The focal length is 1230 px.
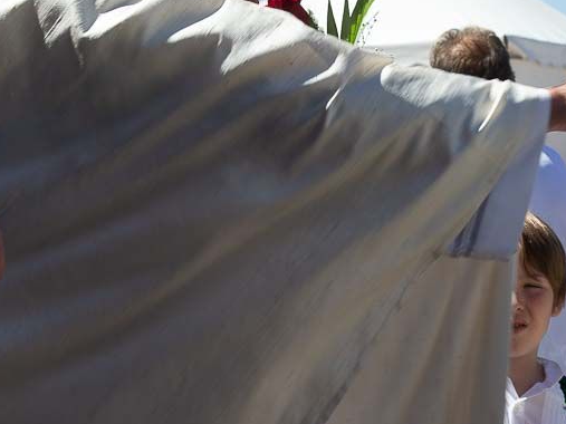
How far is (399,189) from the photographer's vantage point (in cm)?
198

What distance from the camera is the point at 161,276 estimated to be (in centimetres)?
204

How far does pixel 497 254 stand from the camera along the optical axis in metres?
2.00

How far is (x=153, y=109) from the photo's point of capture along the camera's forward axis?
2014mm

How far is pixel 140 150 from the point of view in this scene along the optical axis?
2.03 metres

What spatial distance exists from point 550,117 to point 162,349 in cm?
74

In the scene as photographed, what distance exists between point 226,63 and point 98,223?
1.13 ft

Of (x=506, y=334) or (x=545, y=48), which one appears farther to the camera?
(x=545, y=48)

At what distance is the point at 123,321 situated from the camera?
80.9 inches

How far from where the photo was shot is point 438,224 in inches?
77.8

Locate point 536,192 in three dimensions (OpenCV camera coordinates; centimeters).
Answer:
(86, -6, 412)

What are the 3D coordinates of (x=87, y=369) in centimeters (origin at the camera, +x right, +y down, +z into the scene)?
(-32, 26, 206)

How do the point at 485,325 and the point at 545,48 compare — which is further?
the point at 545,48

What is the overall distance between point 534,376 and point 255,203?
129 cm

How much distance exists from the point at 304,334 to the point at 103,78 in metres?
0.53

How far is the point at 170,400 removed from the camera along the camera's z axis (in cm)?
204

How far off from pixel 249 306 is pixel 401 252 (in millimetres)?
263

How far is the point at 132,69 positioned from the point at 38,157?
8.4 inches

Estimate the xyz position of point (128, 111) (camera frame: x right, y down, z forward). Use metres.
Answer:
(-0.25, -0.17, 2.03)

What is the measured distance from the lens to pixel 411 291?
2094 mm

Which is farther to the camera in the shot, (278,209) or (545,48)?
(545,48)
